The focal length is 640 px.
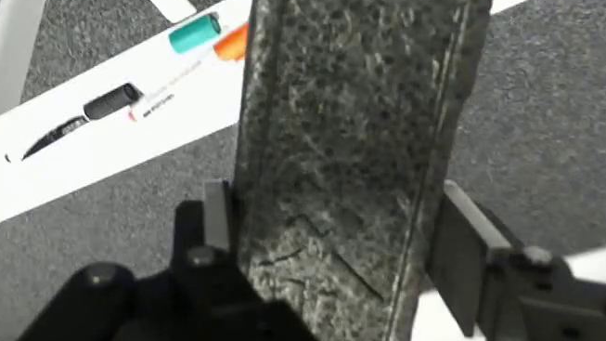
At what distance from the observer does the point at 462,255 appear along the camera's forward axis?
0.15m

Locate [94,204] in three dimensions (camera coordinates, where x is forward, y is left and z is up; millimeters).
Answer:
(1934, 657, -110)

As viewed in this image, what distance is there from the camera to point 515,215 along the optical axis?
7.262 ft

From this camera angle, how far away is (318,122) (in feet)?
0.51

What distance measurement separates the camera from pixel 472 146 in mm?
1900

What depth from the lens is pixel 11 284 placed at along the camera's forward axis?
2293mm

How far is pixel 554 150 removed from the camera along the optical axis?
195.2 centimetres

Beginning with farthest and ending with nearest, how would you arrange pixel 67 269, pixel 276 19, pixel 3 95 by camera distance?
pixel 67 269, pixel 3 95, pixel 276 19

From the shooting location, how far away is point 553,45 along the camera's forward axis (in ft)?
5.28

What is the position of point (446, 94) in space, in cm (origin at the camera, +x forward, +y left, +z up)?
(15.4, -3.3, 1.8)

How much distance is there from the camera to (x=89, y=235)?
207.1cm

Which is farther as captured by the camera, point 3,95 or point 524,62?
point 524,62

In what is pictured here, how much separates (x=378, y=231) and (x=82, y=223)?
2.00 meters

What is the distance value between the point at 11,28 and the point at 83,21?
0.68m

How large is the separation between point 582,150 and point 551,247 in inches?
21.79

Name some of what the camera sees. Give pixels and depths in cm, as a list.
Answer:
- board eraser [360, 105]: 15.3 cm

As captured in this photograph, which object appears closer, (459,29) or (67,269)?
(459,29)

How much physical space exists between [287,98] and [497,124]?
1.76 metres
